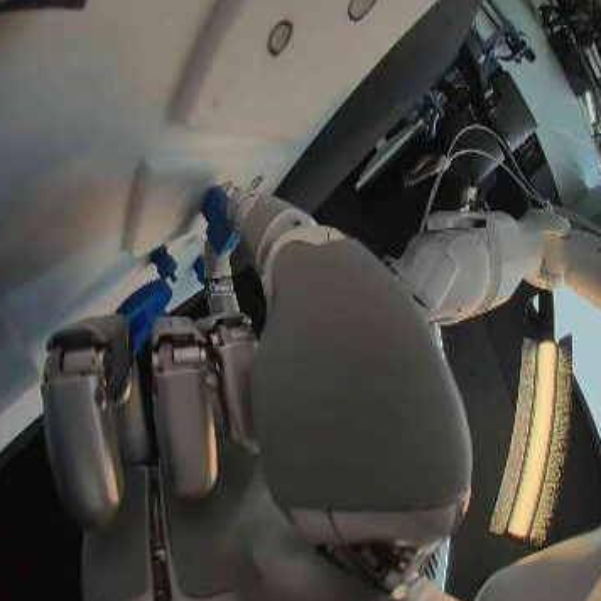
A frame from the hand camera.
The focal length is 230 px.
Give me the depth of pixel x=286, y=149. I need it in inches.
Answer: Around 6.3 inches.
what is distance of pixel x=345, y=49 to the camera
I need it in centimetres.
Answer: Around 10.0 centimetres.
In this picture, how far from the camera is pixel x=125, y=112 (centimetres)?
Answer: Around 4.9 centimetres.
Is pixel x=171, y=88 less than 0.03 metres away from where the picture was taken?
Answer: No.
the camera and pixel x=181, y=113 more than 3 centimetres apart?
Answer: Yes.
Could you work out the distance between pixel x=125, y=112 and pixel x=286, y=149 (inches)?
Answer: Around 5.0 inches.
